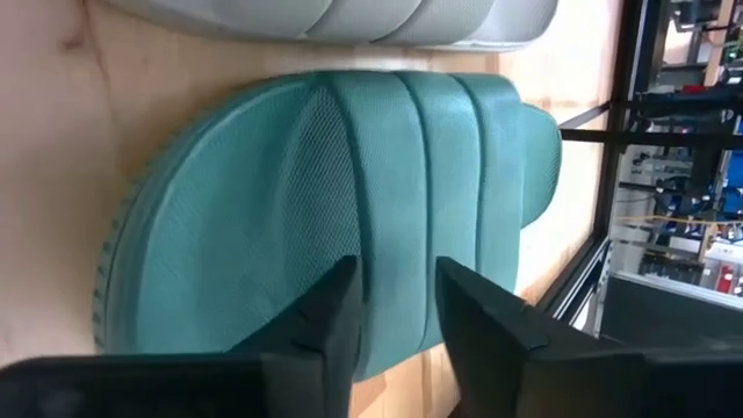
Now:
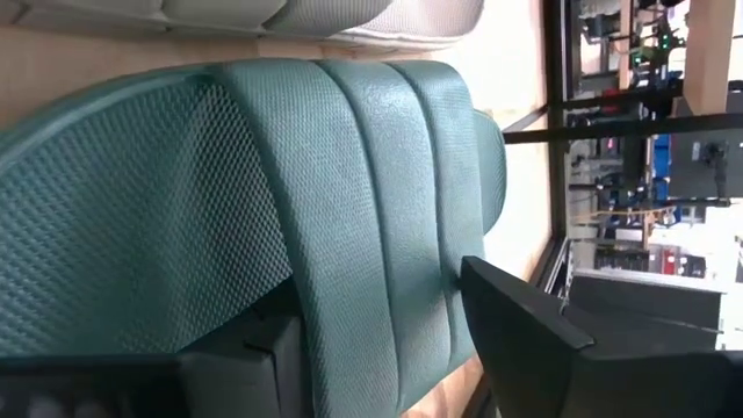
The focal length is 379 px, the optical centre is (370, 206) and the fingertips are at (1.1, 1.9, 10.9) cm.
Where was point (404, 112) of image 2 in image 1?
[461, 120]
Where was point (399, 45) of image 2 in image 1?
[472, 50]
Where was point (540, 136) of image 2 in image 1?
[596, 136]
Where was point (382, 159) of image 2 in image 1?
[438, 160]
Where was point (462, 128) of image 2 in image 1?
[510, 135]
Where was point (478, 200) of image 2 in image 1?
[520, 195]
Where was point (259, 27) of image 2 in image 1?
[369, 40]
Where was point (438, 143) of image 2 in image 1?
[486, 147]
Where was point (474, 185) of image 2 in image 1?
[519, 179]
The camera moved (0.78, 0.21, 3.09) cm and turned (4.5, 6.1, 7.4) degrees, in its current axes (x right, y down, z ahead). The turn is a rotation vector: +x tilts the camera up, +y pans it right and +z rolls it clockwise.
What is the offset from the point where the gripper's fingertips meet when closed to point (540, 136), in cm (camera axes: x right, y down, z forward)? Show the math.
In image 1: (596, 136)
Lens distortion: small
With the camera's turn undone = (596, 136) rotated by (-4.5, -6.1, -7.4) degrees = (534, 145)
Shift in y = 145 - 136 = 9 px, too small to triangulate
Depth by eye ≈ 32.6 cm
Right of the camera = (x - centre x) * depth / focal length = (540 - 370) * 32.6 / 379 = 14.6 cm
Down from the camera = (y - centre y) * depth / focal length = (136 - 206) * 32.6 / 379 = -6.0 cm
Offset = (right, down, depth) - fingertips = (14.6, -6.0, 32.6) - (1.1, 1.9, 10.9) = (13.5, -7.9, 21.7) cm
Would the fingertips close on that exact spot? no
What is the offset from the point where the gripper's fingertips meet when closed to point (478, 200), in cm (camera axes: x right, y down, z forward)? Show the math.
In image 1: (520, 195)
Lens distortion: small
With the camera's turn undone = (520, 195) rotated by (-4.5, -6.1, -7.4) degrees = (474, 209)
Shift in y = 209 - 200 = 9 px, too small to triangulate
Depth by eye ≈ 11.7 cm
Right of the camera = (x - centre x) * depth / focal length = (478 - 370) * 11.7 / 379 = 3.3 cm
Down from the camera = (y - centre y) * depth / focal length = (200 - 206) * 11.7 / 379 = -0.2 cm
Offset = (right, down, depth) - fingertips = (3.3, -0.2, 11.7) - (1.1, 1.9, 10.9) = (2.2, -2.1, 0.8) cm
Would the fingertips close on that exact spot? maybe
